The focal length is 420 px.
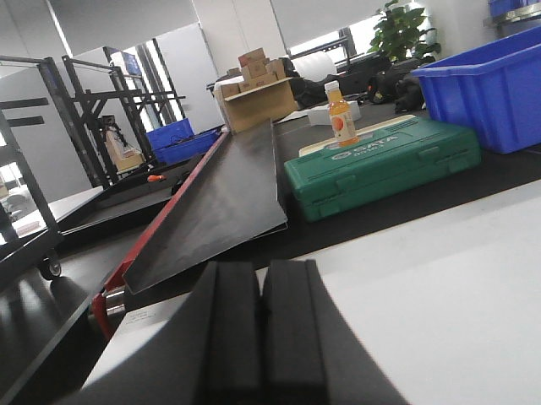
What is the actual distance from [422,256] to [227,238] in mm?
330

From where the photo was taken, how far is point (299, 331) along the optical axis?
87 mm

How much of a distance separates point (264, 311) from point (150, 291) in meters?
0.779

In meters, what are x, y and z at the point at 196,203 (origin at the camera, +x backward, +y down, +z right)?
(-1.157, 0.056, -0.177)

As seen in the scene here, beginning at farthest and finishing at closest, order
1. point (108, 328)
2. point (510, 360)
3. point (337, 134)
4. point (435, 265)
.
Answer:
point (337, 134) → point (108, 328) → point (435, 265) → point (510, 360)

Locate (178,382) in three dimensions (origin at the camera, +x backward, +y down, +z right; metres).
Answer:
(-0.072, 0.034, -0.014)

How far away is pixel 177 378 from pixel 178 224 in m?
0.976

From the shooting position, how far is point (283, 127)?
2281mm

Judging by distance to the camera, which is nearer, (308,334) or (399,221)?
(308,334)

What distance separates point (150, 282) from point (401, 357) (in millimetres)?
444

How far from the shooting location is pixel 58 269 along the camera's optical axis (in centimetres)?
136.4

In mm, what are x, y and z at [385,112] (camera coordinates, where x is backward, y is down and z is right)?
(-1637, -278, 490)

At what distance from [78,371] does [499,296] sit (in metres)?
0.671

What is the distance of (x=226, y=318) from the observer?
0.304ft

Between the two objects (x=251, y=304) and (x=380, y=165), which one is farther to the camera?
(x=380, y=165)

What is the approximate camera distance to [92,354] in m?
0.774

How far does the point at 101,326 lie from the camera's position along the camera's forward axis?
31.34 inches

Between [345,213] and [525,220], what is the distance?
0.928ft

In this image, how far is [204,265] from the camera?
824 millimetres

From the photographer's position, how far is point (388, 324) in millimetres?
493

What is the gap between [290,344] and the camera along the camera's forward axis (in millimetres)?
83

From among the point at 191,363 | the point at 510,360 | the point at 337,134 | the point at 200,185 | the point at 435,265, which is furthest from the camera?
the point at 200,185

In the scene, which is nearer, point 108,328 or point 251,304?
point 251,304
